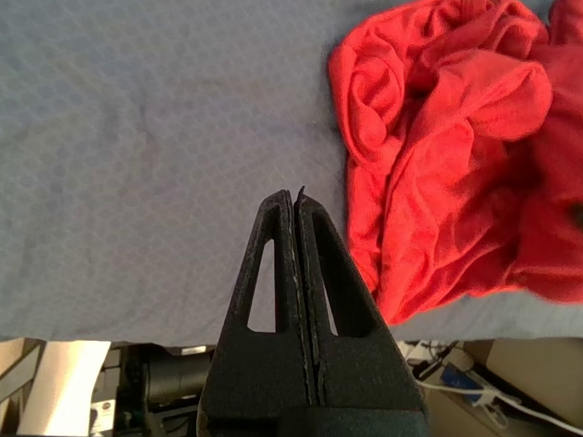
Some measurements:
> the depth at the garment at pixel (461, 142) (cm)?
30.3 centimetres.
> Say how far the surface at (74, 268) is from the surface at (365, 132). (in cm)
18.5 centimetres.
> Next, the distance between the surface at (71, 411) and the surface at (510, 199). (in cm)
63.9 centimetres.
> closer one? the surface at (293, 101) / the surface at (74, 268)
The surface at (74, 268).
